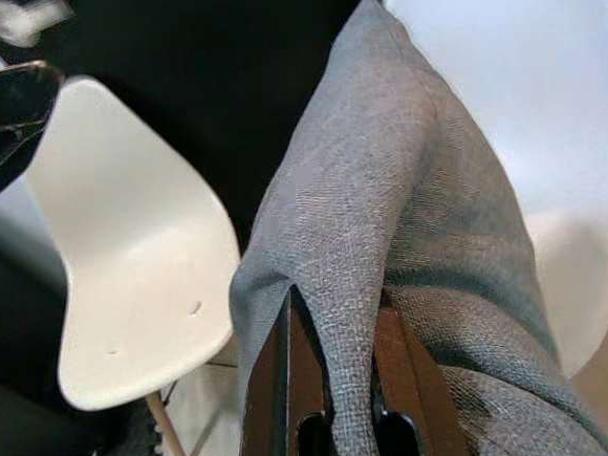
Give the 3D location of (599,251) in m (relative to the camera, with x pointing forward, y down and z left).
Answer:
(0.510, 0.027, -0.351)

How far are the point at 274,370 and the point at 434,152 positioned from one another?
0.287ft

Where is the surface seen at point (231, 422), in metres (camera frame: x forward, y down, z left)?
(1.087, 0.502, 0.188)

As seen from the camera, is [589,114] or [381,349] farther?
[589,114]

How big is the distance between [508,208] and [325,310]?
0.097 metres

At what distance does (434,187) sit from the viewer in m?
0.128

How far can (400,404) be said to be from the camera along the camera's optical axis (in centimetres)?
6.7

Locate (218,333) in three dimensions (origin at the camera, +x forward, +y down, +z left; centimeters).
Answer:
(72.5, 18.1, 14.7)

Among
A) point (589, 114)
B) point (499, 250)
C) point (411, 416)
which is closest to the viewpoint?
point (411, 416)

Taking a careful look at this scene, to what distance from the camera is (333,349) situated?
74 millimetres

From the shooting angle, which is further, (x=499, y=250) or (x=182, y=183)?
(x=182, y=183)

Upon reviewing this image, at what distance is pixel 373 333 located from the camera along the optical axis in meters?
0.077

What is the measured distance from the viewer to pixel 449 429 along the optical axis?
0.067 meters

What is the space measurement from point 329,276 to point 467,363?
0.135 ft

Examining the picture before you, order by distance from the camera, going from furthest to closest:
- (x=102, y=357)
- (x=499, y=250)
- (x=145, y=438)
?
(x=145, y=438), (x=102, y=357), (x=499, y=250)

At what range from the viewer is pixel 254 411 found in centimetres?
6.9

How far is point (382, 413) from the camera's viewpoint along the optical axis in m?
0.067

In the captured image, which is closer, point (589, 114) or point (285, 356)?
point (285, 356)

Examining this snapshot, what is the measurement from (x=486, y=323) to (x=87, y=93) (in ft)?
2.617

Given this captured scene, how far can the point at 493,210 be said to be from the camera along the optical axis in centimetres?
13.8

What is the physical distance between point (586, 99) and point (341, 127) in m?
0.525

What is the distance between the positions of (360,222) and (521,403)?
0.048 metres

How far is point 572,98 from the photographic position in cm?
52.1
